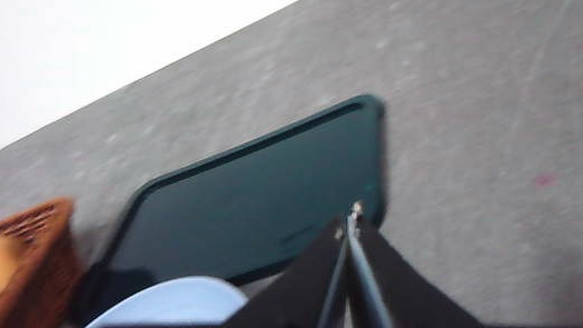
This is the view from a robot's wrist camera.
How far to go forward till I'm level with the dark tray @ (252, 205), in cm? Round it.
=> 23
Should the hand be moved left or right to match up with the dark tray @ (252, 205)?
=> left
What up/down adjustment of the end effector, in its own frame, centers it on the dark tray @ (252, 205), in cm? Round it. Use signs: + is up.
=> -12
